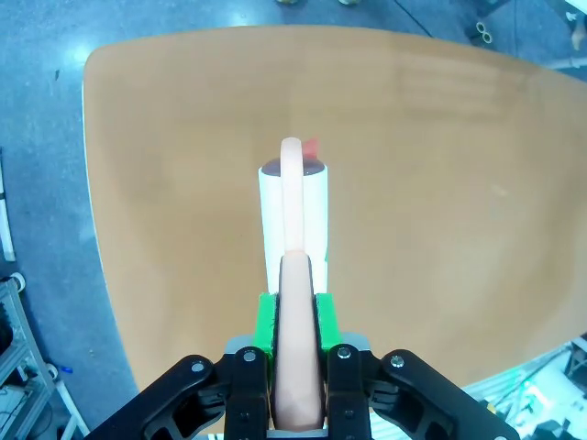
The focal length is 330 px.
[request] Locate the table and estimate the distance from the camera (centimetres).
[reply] (440,183), 42 cm
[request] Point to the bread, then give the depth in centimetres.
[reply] bread not found
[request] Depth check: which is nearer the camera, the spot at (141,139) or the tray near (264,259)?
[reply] tray not found
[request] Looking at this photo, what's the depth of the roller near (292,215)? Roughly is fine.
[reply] about 17 cm
